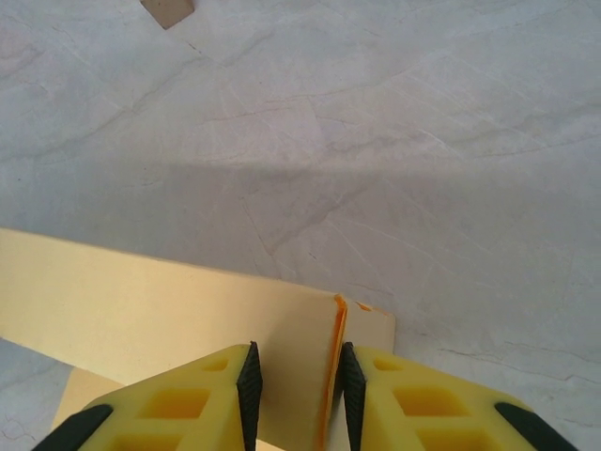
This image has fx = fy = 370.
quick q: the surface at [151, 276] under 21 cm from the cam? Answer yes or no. yes
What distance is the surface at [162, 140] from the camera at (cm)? Depth: 27 cm.
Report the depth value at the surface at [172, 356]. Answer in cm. The camera is 11 cm from the surface at [172, 356].
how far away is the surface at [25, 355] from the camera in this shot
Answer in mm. It's roughly 258 mm from the lens.
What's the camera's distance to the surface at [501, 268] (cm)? It's 17 cm away.
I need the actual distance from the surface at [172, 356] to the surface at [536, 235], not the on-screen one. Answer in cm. It's about 16 cm.
